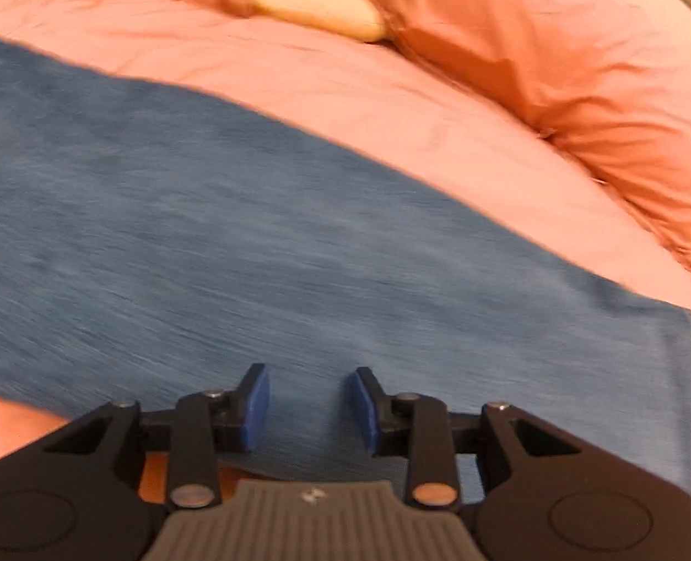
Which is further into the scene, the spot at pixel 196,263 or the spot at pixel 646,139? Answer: the spot at pixel 646,139
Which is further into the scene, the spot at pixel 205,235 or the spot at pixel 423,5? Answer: the spot at pixel 423,5
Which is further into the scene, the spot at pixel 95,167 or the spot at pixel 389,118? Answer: the spot at pixel 389,118
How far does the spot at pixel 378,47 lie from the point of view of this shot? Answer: 46.6 centimetres
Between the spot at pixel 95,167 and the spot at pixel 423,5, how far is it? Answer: 44.8 centimetres
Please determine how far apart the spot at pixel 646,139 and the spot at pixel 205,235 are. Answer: 53.3 centimetres
